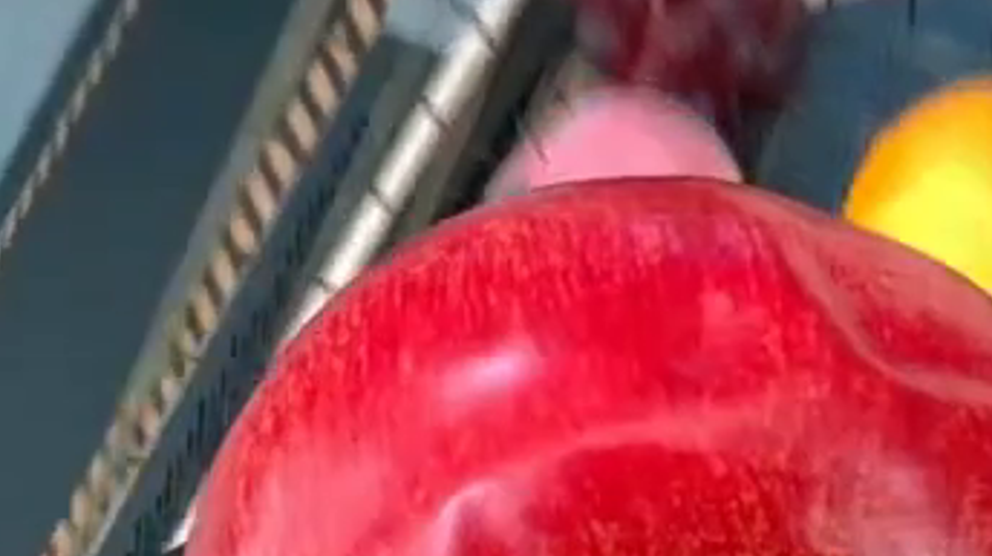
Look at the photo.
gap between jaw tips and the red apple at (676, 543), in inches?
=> 2.0 inches
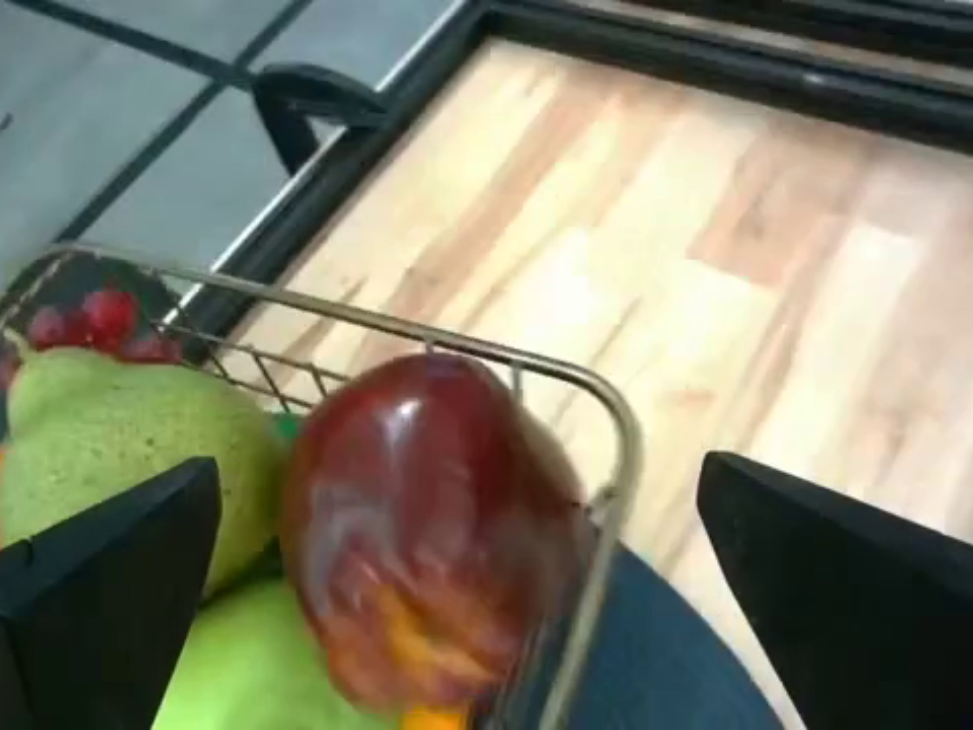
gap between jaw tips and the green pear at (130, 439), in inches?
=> 3.7 inches
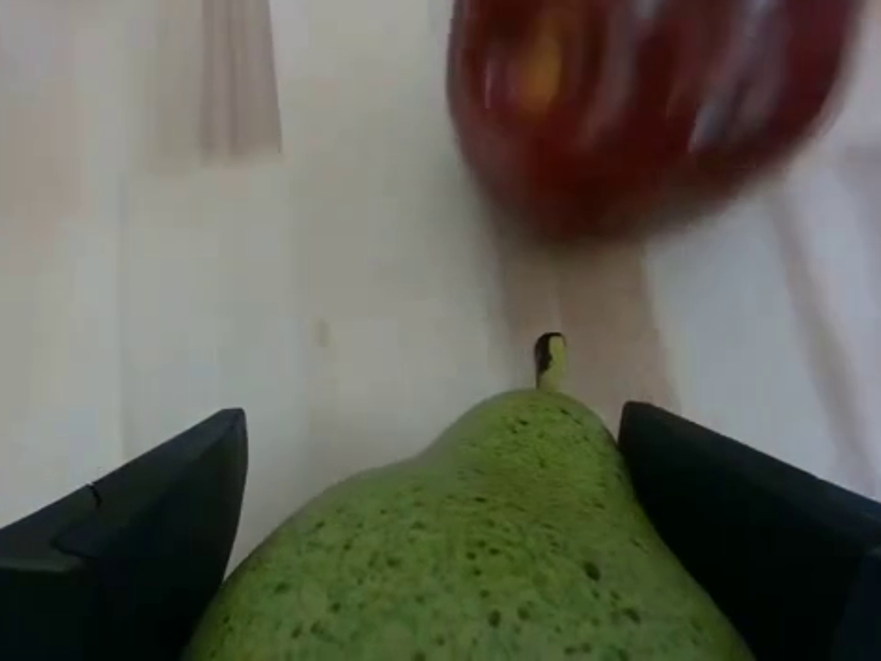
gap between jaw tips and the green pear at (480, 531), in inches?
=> 1.7 inches
